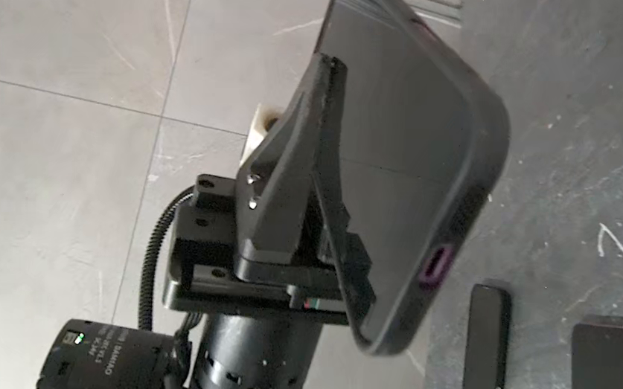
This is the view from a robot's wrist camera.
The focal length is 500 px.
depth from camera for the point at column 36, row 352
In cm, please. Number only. 73
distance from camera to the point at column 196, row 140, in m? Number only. 0.78
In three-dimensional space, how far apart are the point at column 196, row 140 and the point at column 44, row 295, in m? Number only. 0.27
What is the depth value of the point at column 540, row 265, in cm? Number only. 46
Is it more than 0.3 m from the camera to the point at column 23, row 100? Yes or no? Yes.
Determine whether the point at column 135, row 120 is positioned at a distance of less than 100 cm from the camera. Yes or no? Yes.
